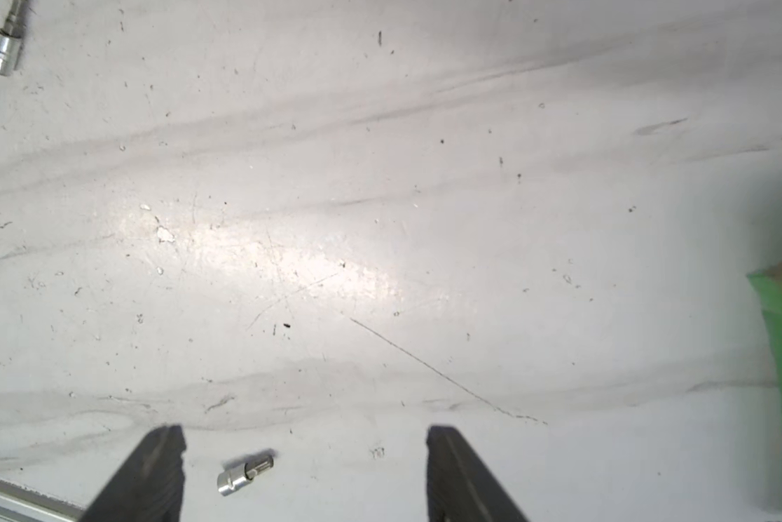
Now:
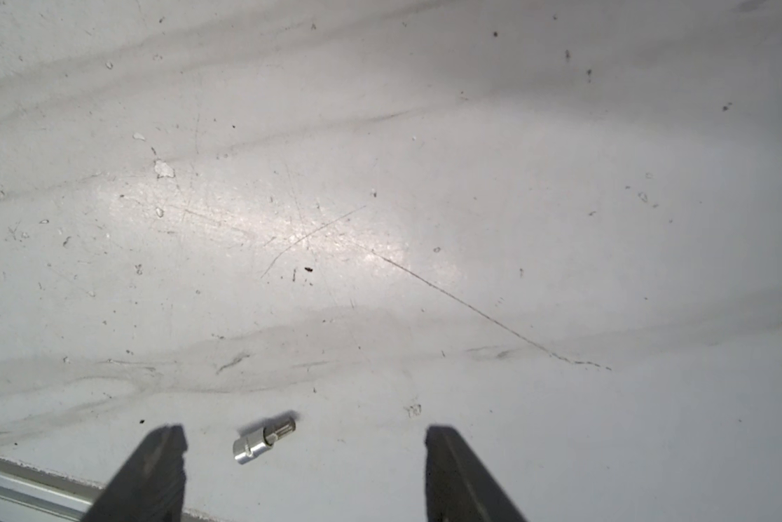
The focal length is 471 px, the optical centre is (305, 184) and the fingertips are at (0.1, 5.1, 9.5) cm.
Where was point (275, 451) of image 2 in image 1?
[255, 485]
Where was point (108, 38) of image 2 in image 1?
[123, 126]
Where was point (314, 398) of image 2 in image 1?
[290, 438]
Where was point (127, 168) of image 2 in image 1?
[134, 232]
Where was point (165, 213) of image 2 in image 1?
[165, 272]
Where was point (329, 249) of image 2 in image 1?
[305, 309]
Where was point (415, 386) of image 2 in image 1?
[379, 432]
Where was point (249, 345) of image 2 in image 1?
[234, 389]
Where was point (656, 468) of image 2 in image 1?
[588, 513]
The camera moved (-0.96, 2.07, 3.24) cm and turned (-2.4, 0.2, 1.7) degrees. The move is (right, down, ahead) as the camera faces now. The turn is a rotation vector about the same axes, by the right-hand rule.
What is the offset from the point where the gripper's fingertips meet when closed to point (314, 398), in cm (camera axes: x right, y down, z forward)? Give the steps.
Match in image 1: (290, 438)
Lens distortion: small, but non-square pixels can throw off triangulation
Depth by eye: about 21.4 cm
Right of the camera: about 0.4 cm
Down from the camera: about 9.1 cm
Offset = (right, down, depth) - fingertips = (0.4, 9.1, 21.4) - (0.1, 5.1, 9.5) = (0.3, 4.0, 11.9) cm
Between the fingers? no
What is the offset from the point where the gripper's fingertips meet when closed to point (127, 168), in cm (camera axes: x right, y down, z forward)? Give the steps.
Match in image 1: (134, 232)
Lens distortion: small, but non-square pixels can throw off triangulation
Depth by eye: about 19.4 cm
Right of the camera = (x - centre x) * depth / focal length = (127 - 305) * 19.4 / 471 = -7.3 cm
Down from the camera = (y - centre y) * depth / focal length = (168 - 184) * 19.4 / 471 = -0.7 cm
Offset = (right, down, depth) - fingertips = (-7.3, -0.7, 19.4) - (0.1, 5.1, 9.5) = (-7.4, -5.8, 9.9) cm
Between the fingers? no
